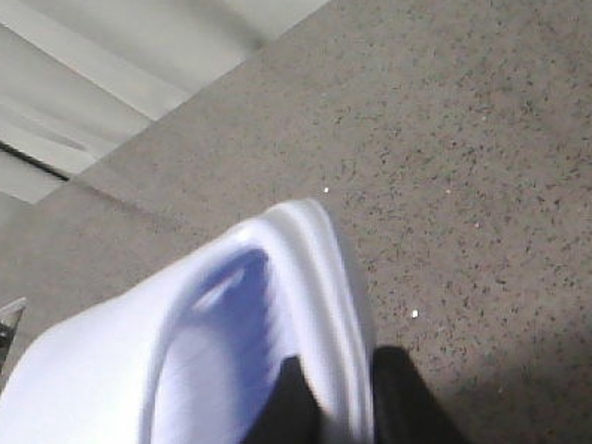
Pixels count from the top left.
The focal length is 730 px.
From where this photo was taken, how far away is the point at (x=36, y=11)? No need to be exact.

29 in

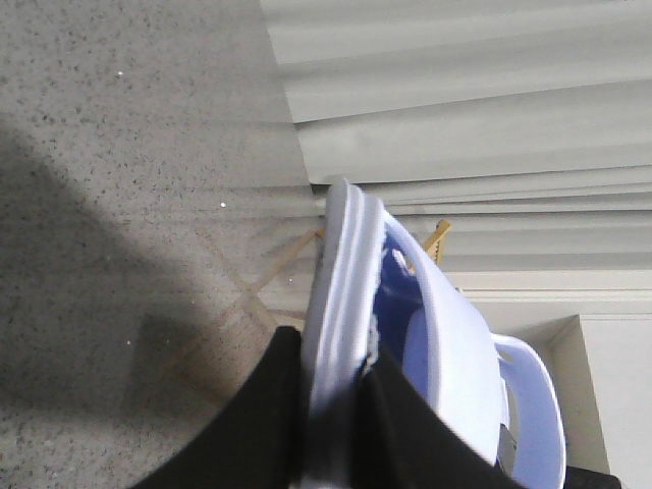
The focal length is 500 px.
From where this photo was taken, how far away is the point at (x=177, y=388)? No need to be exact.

15 in

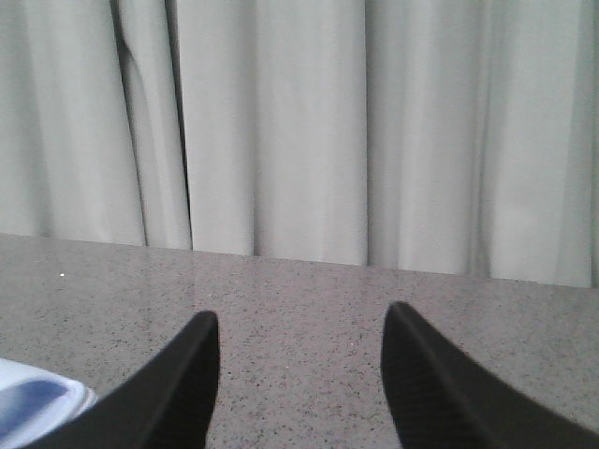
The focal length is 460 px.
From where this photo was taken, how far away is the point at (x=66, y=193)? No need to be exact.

29 in

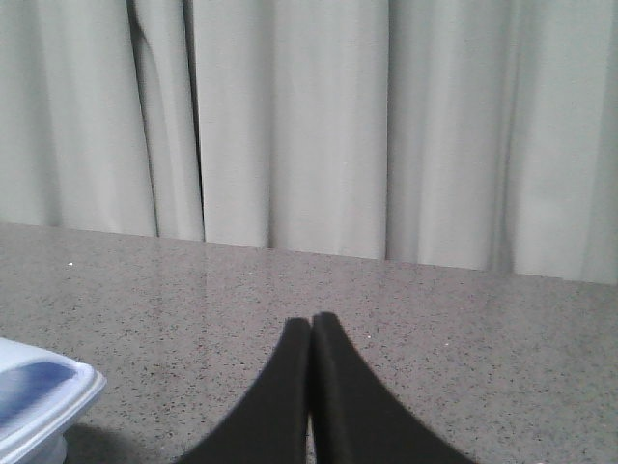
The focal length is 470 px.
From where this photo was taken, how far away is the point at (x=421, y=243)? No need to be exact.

26 in

